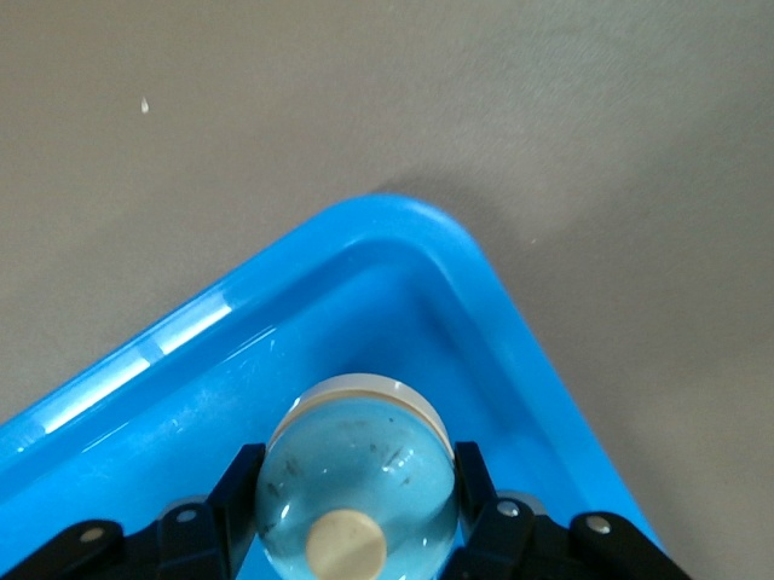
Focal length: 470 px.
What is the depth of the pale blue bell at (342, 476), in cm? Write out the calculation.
True size: about 5.4 cm
Opposite edges: (259, 476), (455, 476)
Size in pixels = 455 - 259 = 196 px
Distance from the camera = focal length * true size / size in pixels = 470 * 5.4 / 196 = 12.9 cm
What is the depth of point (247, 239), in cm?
17.9
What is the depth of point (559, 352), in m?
0.181
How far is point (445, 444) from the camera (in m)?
0.138
